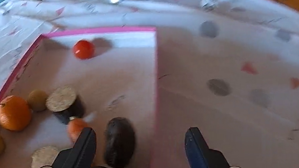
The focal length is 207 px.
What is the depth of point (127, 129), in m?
0.158
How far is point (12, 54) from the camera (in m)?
0.327
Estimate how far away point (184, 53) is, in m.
0.284
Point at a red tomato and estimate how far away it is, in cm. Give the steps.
Pixel: (83, 49)
Opposite edges: (83, 60), (84, 39)
Span in the image = sqrt((84 - 83)^2 + (60 - 39)^2) = 21 px
Physical span ≈ 2.9 cm
Distance = focal length * physical span / span in the image = 207 * 2.9 / 21 = 28.6 cm
